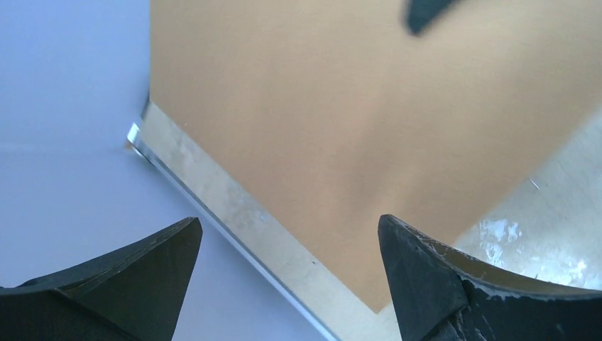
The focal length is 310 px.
Prompt: Distance of the brown backing board at (362,121) from the gripper fingertips?
A) 37 mm
B) 69 mm
C) 249 mm
D) 131 mm
Response: C

